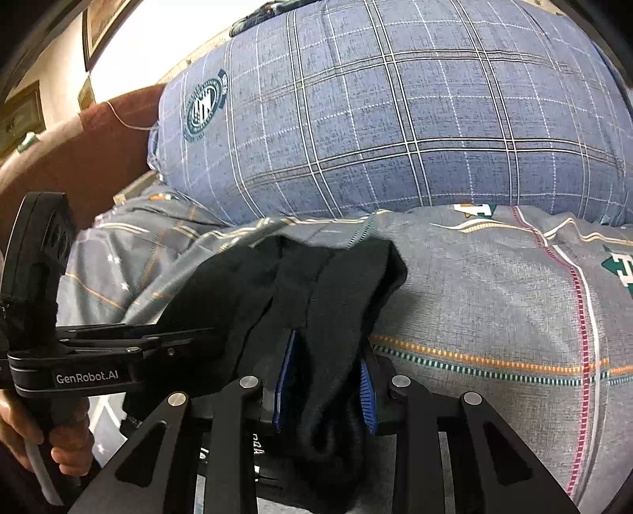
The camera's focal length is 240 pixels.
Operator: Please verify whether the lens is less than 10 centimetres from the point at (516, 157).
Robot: No
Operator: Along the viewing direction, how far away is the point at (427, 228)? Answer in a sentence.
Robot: In this image, the depth of the point at (427, 228) is roughly 26.1 centimetres.
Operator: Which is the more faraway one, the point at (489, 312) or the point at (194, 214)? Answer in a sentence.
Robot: For the point at (489, 312) versus the point at (194, 214), the deeper object is the point at (194, 214).
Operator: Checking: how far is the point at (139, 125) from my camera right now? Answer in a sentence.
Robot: Along the camera's viewing axis, the point at (139, 125) is 51.2 centimetres out.
